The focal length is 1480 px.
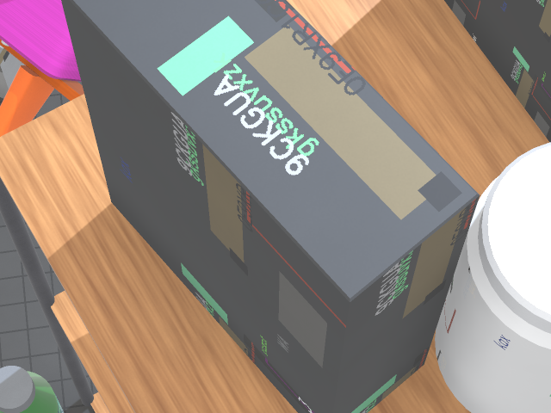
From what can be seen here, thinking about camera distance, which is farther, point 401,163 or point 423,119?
point 423,119

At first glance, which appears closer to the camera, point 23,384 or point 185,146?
point 185,146

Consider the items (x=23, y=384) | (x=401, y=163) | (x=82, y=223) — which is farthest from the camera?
(x=23, y=384)

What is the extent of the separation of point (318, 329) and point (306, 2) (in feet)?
0.850

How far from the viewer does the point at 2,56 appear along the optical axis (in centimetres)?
117.2

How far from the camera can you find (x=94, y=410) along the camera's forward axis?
3.712 feet

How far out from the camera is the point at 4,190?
75.8 cm

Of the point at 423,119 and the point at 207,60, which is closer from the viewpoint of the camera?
the point at 207,60

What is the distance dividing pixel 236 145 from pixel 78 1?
8.0cm

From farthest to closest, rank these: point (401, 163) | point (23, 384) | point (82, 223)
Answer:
1. point (23, 384)
2. point (82, 223)
3. point (401, 163)

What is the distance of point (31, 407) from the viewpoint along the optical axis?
39.66 inches

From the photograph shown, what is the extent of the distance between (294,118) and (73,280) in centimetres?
22.0

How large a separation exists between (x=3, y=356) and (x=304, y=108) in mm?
695

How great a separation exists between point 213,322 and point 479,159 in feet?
0.498

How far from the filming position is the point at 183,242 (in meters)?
0.630

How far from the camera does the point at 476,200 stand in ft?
1.635

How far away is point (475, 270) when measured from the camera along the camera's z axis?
22.02 inches

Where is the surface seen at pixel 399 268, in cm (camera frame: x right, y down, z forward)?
(4.2, 2.1, 49.4)

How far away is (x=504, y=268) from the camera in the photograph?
54.0cm

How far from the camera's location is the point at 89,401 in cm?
112.5

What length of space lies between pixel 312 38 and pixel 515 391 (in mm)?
182

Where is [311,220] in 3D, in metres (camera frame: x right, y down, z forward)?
(0.012, 0.005, 0.492)

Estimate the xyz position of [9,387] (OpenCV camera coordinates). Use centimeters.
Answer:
(-17.8, 12.1, 99.3)
